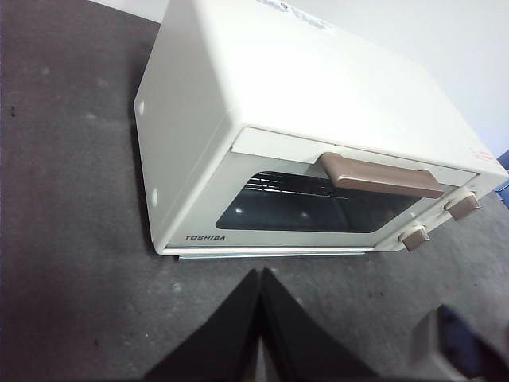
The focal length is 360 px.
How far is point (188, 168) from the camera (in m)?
0.282
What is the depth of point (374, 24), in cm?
70.6
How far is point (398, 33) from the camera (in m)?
0.728
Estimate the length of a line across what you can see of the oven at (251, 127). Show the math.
Physical span ≈ 39.0 cm
Edge pixels: (136, 130), (466, 122)
Apparent span = √((466 − 136)² + (130 − 122)²) = 330 px
